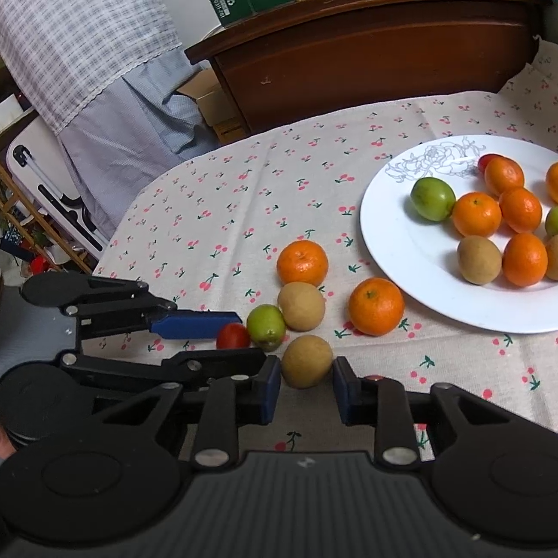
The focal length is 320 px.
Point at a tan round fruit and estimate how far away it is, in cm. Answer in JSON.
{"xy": [301, 303], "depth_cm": 18.2}
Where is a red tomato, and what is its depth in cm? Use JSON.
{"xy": [234, 336], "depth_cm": 18.9}
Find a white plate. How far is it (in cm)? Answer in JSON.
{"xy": [415, 250], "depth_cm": 19.2}
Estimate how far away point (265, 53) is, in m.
0.34
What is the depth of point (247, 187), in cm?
32.2
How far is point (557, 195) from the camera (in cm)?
16.9
